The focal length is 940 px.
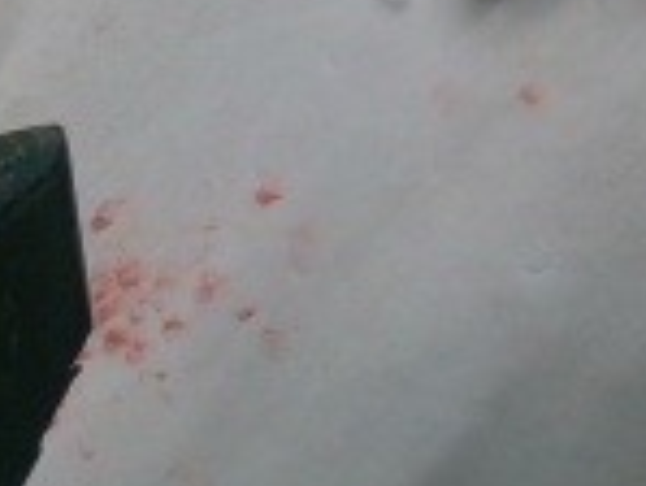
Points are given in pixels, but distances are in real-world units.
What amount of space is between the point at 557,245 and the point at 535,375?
20 millimetres

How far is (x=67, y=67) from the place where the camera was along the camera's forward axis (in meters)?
0.192

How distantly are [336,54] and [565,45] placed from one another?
4.1cm

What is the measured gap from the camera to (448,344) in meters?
0.131

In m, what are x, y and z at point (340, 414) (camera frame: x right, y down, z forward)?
(0.003, 0.024, 0.133)

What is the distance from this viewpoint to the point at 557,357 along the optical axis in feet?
0.409

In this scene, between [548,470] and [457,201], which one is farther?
[457,201]

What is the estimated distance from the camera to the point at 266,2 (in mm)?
179

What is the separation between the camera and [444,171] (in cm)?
14.5

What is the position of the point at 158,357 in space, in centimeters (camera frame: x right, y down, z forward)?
(-2.6, 1.8, 15.0)

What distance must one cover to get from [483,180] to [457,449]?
42mm

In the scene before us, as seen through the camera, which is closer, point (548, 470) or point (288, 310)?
point (548, 470)

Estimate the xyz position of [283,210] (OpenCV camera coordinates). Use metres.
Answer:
(-0.006, -0.005, 0.154)

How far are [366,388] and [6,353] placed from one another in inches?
2.30

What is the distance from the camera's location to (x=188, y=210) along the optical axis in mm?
162

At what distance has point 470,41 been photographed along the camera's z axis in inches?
6.12

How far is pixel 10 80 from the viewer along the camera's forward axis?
0.197m

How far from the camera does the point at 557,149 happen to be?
0.139m

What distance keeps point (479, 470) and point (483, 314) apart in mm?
22

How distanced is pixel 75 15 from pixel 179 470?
0.346 ft
